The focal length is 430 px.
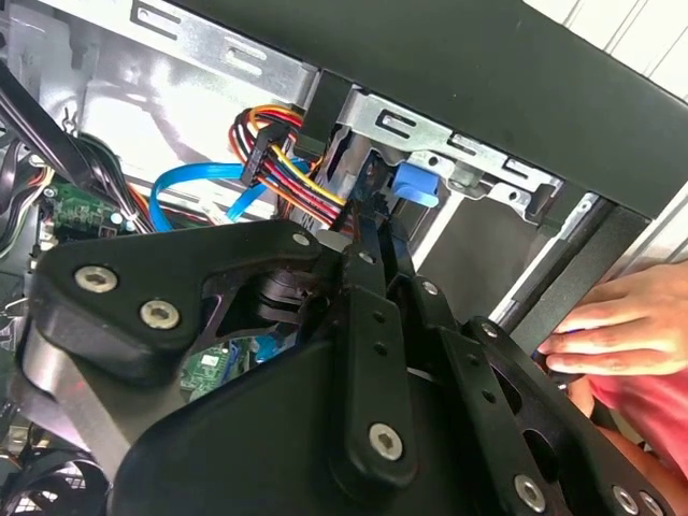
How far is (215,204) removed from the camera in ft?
1.047

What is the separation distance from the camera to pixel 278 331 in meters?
0.117

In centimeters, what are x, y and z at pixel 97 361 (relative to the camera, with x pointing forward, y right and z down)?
(6.7, -3.9, 1.7)

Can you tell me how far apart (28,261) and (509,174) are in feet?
1.119

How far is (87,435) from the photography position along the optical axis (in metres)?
0.067

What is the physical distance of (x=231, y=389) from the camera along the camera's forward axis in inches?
2.69

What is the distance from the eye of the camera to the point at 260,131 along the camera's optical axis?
154 millimetres

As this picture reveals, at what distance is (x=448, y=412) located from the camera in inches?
3.30

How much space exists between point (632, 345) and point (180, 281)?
1.306ft

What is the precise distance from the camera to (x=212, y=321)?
0.097 meters

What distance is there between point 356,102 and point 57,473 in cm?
39.0

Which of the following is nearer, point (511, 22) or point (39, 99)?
point (511, 22)

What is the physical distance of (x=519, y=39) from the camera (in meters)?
0.117

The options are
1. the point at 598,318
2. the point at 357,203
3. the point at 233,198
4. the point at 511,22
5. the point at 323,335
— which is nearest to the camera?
the point at 323,335

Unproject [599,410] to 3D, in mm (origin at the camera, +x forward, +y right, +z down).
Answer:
(695, 424, 254)

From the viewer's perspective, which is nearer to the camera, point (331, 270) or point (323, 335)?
point (323, 335)

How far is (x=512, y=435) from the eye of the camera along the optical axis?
0.076m

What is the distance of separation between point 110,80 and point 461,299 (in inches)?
9.94

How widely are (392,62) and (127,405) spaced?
0.103m

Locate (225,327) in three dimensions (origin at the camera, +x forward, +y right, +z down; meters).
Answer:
(0.106, -0.029, 0.018)

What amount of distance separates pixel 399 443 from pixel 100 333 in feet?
0.158

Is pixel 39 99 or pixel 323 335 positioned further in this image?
pixel 39 99

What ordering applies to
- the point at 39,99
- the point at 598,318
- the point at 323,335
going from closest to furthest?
the point at 323,335 → the point at 39,99 → the point at 598,318
